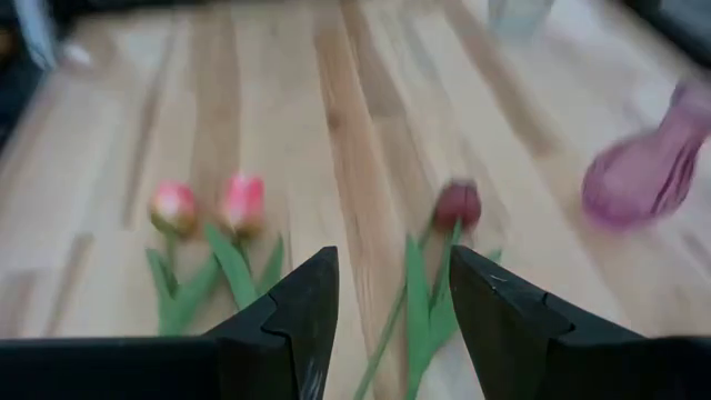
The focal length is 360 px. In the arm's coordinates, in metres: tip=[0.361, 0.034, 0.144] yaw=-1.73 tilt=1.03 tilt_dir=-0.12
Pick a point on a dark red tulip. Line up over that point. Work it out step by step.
Dark red tulip: pixel (456, 206)
Where the gripper would land: (392, 379)
Gap right in the image ≈ 0.054 m
Gap up in the image ≈ 0.117 m
Image right, in the arm's axes = (cos(yaw), sin(yaw)) = (cos(-1.73), sin(-1.73)) = (-0.159, -0.987)
Image up, in the arm's axes = (-sin(yaw), cos(yaw)) = (0.987, -0.159)
Move = gap right × image right + gap up × image up = 0.054 × (-0.159, -0.987) + 0.117 × (0.987, -0.159) = (0.107, -0.072) m
Goal = tip + move = (0.361, 0.034) + (0.107, -0.072) = (0.468, -0.038) m
Distance to move = √(0.107² + (-0.072)²) = 0.129 m
Already lined up (within 0.02 m)? 0.129 ≥ 0.02, so no
